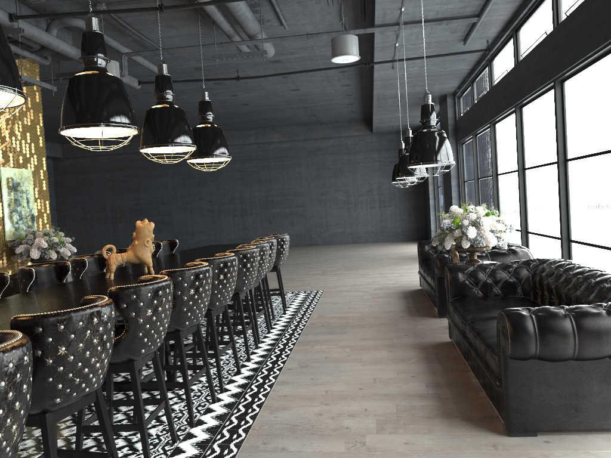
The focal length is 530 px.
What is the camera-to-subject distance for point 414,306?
7.24 metres

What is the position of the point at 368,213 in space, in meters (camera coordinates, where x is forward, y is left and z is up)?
(18.76, -2.23, 0.37)

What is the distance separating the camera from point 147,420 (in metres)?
3.03

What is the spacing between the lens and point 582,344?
2.98 metres

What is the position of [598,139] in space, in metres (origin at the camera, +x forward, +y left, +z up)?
(4.92, -2.72, 0.78)

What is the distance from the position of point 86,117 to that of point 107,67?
10.9 ft

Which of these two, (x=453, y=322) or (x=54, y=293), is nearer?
(x=54, y=293)

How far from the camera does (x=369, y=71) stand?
11689mm

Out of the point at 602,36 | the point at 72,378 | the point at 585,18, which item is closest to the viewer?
the point at 72,378

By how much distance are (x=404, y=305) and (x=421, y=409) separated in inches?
147

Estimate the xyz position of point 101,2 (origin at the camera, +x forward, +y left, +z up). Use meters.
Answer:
(7.03, 2.72, 2.94)

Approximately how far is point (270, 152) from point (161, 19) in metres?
11.4

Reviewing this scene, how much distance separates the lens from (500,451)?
3.03 meters

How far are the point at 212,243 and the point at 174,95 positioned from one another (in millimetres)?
14076

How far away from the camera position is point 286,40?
730 centimetres

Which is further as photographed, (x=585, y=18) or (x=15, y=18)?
(x=15, y=18)

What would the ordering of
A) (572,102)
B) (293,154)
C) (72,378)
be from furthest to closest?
(293,154) > (572,102) > (72,378)

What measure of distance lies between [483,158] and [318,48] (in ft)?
12.1

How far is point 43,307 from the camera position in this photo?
343 cm

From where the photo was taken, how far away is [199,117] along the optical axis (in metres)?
7.12

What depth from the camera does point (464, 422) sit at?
345 centimetres

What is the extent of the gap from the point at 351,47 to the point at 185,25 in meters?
2.99

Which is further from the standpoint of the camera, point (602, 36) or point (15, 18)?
point (15, 18)
